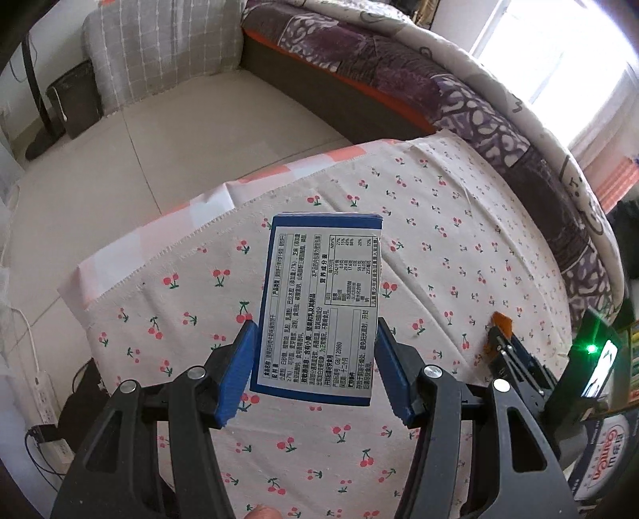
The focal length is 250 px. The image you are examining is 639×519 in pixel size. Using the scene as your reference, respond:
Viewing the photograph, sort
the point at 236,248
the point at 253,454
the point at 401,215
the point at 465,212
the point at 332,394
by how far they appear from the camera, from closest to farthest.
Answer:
the point at 332,394 → the point at 253,454 → the point at 236,248 → the point at 401,215 → the point at 465,212

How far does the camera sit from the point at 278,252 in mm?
119

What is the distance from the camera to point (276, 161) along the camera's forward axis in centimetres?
64.1

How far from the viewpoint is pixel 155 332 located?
157mm

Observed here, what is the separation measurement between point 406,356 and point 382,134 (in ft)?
2.151

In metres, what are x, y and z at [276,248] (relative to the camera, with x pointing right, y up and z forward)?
(-0.019, 0.008, 0.120)

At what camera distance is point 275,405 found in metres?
0.157

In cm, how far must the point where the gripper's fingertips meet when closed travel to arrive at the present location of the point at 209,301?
9.4

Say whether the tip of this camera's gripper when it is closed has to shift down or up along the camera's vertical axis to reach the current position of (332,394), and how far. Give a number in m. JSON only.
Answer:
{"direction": "down", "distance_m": 0.021}

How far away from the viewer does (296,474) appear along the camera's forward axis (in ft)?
0.444

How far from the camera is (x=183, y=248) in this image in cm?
18.9

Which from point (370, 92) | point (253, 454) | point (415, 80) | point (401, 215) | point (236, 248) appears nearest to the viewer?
point (253, 454)

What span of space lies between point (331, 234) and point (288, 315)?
0.142 feet

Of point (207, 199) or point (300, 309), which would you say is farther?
point (207, 199)

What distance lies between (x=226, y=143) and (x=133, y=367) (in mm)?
666

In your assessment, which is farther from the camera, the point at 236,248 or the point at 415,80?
the point at 415,80

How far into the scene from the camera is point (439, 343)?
20.6 cm

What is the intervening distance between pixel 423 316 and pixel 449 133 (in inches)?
16.58

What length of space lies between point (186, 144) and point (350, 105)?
0.495m

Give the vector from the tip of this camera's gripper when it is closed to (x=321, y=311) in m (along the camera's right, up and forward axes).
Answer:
(0.003, 0.014, -0.023)

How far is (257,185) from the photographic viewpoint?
9.05 inches

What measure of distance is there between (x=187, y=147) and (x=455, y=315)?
748 millimetres

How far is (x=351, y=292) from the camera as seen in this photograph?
0.109m

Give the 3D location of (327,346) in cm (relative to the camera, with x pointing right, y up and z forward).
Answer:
(0.5, -3.5, 10.2)

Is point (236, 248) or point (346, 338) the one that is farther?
point (236, 248)

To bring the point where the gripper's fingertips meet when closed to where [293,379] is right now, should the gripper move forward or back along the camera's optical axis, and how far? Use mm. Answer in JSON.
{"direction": "back", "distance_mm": 32}

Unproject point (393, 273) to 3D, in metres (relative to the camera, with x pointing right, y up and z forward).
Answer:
(0.074, -0.008, 0.224)
